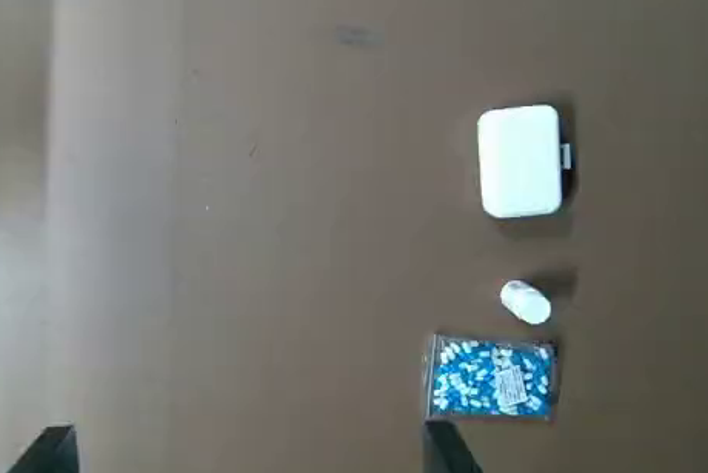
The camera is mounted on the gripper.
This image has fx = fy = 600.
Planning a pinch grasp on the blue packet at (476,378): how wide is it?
82mm
